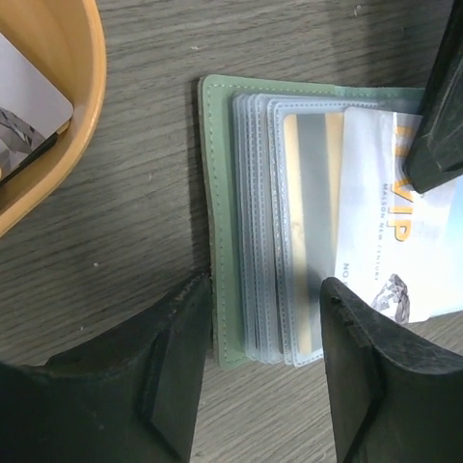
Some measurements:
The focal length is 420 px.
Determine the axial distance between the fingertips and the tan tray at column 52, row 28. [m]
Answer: About 0.029 m, forward only.
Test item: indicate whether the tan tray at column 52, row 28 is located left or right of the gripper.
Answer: The tan tray at column 52, row 28? left.
